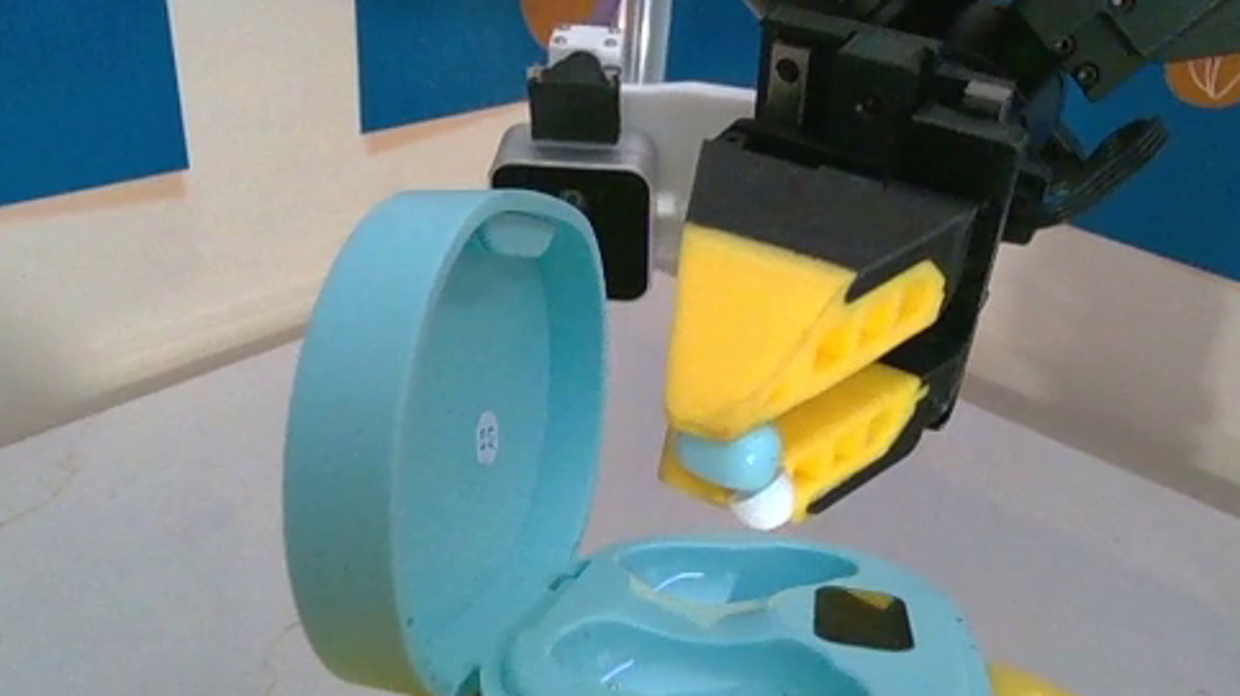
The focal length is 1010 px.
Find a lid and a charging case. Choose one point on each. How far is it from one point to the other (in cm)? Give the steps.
Lid: at (504, 340), depth ≈ 9.7 cm
Charging case: at (779, 687), depth ≈ 8.4 cm
Gap across the image ≈ 3.9 cm
Depth gap = 9.7 − 8.4 = 1.3 cm
Total distance = √(gap across the image² + depth gap²) = √(3.9² + 1.3²) = 4.1 cm
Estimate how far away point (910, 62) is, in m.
0.214
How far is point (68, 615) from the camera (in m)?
0.463
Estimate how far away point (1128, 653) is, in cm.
52.9
